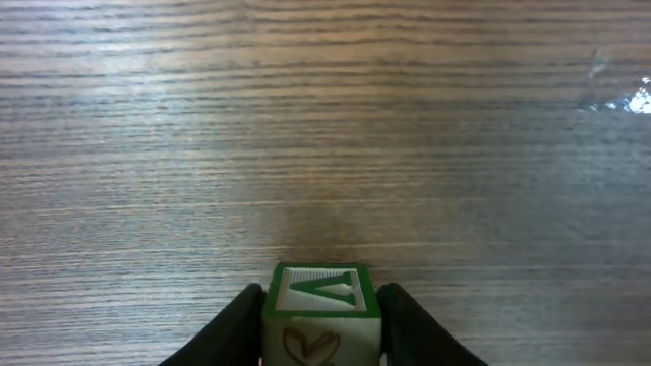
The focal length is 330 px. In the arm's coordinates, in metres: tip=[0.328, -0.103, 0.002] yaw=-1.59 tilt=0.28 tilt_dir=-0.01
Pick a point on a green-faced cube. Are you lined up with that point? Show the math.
Green-faced cube: pixel (322, 290)
Going straight down, the gripper lands at: (323, 300)
Offset right in the image ≈ 0.000 m
Offset up in the image ≈ 0.006 m
Image right, in the arm's axes = (cos(yaw), sin(yaw)) = (cos(-1.59), sin(-1.59)) = (-0.019, -1.000)
Image up, in the arm's axes = (-sin(yaw), cos(yaw)) = (1.000, -0.019)
Move = offset right × image right + offset up × image up = 0.000 × (-0.019, -1.000) + 0.006 × (1.000, -0.019) = (0.006, 0.000) m
New position = tip + move = (0.328, -0.103) + (0.006, 0.000) = (0.334, -0.103) m
Distance to move = √(0.006² + 0.000²) = 0.006 m
Lined up (within 0.02 m)? 0.006 < 0.02, so yes
